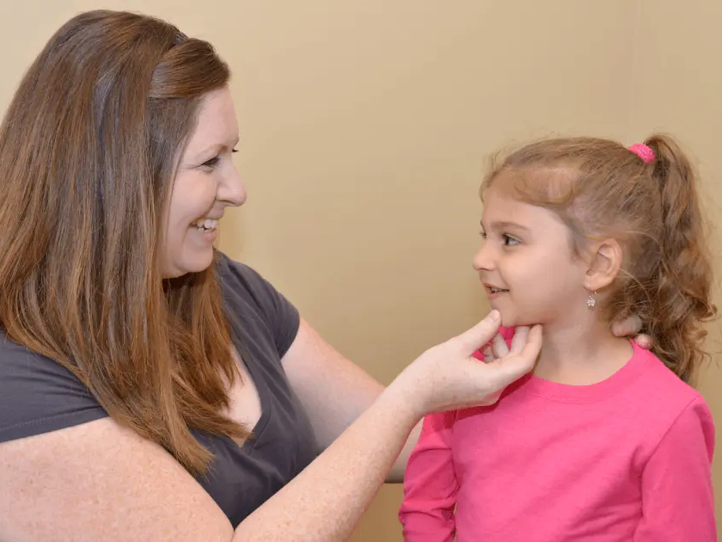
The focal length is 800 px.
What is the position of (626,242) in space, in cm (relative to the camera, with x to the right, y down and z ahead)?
(39, -4, 120)

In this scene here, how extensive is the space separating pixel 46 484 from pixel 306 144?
98 centimetres

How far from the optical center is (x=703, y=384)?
1.89m

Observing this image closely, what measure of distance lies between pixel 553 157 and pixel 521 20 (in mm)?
836

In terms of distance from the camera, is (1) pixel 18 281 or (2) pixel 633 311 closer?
(1) pixel 18 281

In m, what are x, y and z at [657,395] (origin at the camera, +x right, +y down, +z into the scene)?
(0.42, 0.18, 1.15)

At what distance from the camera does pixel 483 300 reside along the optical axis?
2026 millimetres

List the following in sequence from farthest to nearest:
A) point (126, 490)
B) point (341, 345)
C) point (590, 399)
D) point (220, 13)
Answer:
point (341, 345) > point (220, 13) > point (590, 399) > point (126, 490)

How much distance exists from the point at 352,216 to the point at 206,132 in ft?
2.37

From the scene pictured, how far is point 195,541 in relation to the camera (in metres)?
1.01

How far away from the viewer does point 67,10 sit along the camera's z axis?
4.85ft

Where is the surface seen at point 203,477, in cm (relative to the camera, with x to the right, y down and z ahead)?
(-22, 29, 114)

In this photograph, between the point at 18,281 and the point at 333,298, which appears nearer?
the point at 18,281

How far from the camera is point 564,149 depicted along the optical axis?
48.4 inches

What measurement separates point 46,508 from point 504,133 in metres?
1.39

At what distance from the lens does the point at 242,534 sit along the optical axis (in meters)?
1.05

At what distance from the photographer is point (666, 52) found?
1933 millimetres

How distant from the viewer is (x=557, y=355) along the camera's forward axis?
125 cm

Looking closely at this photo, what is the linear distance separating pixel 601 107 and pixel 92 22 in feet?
4.50

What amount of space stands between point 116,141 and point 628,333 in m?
0.81

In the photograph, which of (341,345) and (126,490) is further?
(341,345)

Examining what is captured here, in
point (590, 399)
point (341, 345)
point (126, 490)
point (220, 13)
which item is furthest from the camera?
point (341, 345)

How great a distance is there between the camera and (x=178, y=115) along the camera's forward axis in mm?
1106
